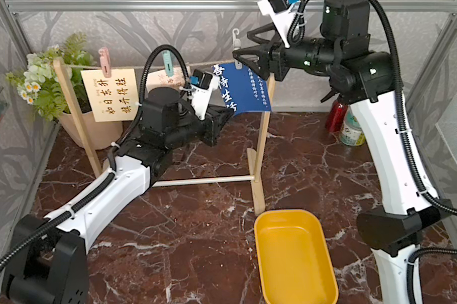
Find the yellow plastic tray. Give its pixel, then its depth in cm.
(294, 237), 94.5 cm
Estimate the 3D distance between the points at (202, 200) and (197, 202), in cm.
1.4
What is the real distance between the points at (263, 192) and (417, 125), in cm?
61.1
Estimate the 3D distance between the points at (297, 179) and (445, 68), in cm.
54.4
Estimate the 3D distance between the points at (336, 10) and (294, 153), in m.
0.62
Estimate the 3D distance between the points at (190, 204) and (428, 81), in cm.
81.7
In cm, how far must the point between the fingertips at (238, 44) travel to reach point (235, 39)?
1.2
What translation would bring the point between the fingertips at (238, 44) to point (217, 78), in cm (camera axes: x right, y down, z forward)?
-4.0, 5.9, 2.6
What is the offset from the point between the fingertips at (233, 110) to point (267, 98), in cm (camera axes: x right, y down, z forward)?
7.1, -2.2, -3.6
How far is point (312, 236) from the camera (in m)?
0.94
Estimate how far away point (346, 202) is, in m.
1.01
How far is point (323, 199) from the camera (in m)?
1.02
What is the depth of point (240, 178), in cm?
106.2
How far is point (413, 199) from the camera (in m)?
0.53
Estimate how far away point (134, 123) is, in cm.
66.6
